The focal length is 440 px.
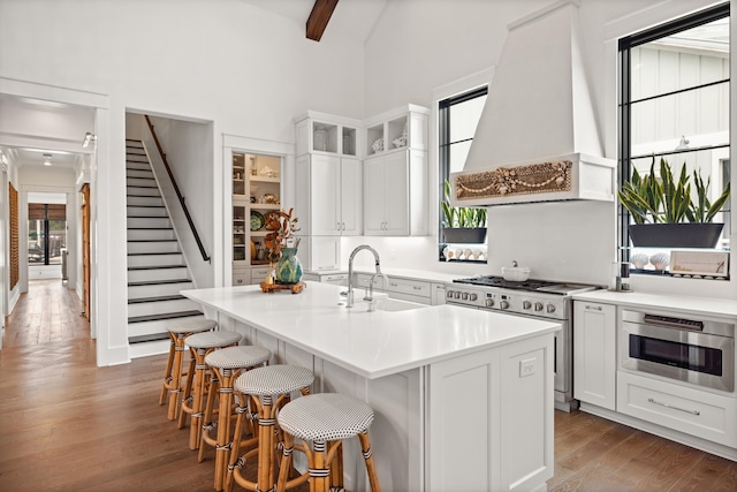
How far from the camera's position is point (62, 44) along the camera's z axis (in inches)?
170

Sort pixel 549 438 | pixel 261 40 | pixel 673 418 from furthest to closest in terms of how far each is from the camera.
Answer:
pixel 261 40, pixel 673 418, pixel 549 438

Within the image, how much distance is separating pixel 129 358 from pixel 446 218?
379cm

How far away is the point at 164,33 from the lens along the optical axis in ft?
16.0

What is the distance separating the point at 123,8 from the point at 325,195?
9.52 feet

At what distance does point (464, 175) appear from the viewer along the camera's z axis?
420cm

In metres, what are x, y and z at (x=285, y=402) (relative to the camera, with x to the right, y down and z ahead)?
(-0.46, 0.86, 2.45)

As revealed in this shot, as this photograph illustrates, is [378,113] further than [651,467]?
Yes

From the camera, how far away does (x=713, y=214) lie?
3049mm

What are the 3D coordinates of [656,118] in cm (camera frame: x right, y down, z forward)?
(230, -102, 353)

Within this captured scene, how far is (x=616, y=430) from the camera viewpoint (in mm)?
3043

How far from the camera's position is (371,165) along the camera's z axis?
5.78 meters

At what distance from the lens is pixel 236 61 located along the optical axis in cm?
540

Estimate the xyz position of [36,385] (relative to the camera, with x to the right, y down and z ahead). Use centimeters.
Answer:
(-294, 123, 392)

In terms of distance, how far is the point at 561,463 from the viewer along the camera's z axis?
2580 millimetres

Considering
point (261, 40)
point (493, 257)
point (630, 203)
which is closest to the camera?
point (630, 203)

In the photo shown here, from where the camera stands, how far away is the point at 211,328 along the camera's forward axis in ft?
11.1

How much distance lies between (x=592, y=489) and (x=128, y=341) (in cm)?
455

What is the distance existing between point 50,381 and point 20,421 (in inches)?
35.9

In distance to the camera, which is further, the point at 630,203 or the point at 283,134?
the point at 283,134

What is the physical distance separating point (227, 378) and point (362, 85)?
5.18 m

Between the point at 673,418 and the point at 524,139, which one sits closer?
the point at 673,418

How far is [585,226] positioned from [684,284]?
85 centimetres
